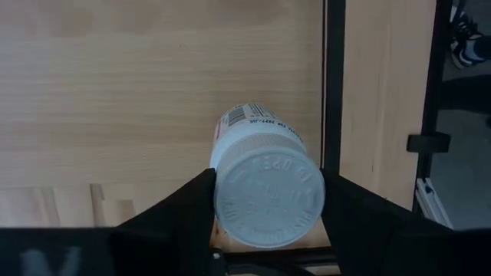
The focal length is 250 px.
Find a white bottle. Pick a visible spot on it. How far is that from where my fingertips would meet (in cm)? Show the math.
Where the fingertips would meet: at (270, 183), depth ≈ 11.0 cm
White bottle: at (264, 180), depth ≈ 9.4 cm
Ahead = object depth − fingertip depth = 9.4 − 11.0 = -1.6 cm
Right of the fingertips ≈ -0.4 cm
Down from the fingertips ≈ -0.4 cm
Distance = √(ahead² + right² + down²) = √((-1.6)² + (-0.4)² + (-0.4)²) = 1.7 cm
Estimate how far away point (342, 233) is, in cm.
8.4
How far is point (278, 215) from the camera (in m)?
0.098
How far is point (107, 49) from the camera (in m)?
0.183
